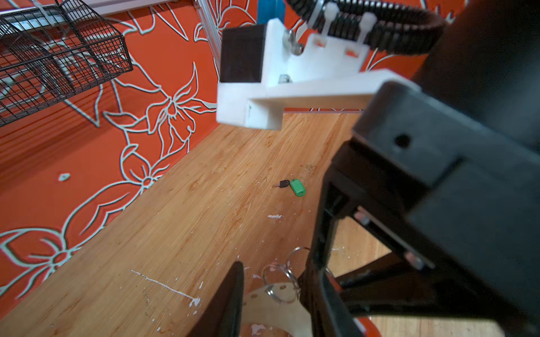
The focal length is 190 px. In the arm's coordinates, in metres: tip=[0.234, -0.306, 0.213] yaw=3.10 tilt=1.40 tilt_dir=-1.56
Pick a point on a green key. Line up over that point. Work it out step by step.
Green key: pixel (297, 186)
Where the gripper would land: below the image
Offset right in the image ≈ 0.000 m
Offset up in the image ≈ 0.247 m
Image right, in the arm's axes = (cos(yaw), sin(yaw)) = (cos(3.10), sin(3.10)) = (-0.999, 0.042)
Image up, in the arm's axes = (-sin(yaw), cos(yaw)) = (-0.042, -0.999)
Move = offset right · image right + offset up · image up = 0.000 · (-0.999, 0.042) + 0.247 · (-0.042, -0.999) = (-0.010, -0.247) m
Goal = tip + move = (0.234, -0.306) + (-0.010, -0.247) = (0.224, -0.553) m
Length of the move = √((-0.010)² + (-0.247)²) = 0.247 m
Lined up before moving (within 0.02 m)? 0.247 ≥ 0.02, so no
